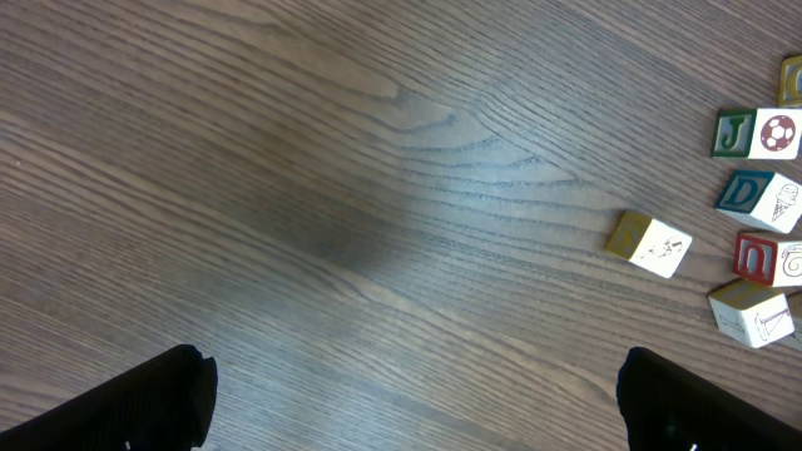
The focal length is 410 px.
The forward offset of the red-faced cube at pixel (x=767, y=252) from the gripper's fingertips along the tool axis is 16.0 cm.
Relative to the end effector, the animal cube at pixel (x=647, y=242) falls on the right.
Looking down the gripper's axis, the fingertips are behind the animal cube at pixel (x=647, y=242) by 15.0 cm.
